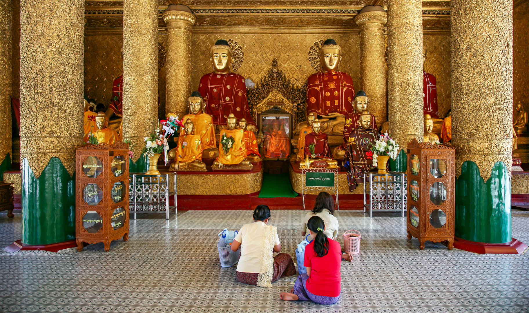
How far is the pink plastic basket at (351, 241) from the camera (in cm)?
333.4
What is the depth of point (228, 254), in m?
3.00
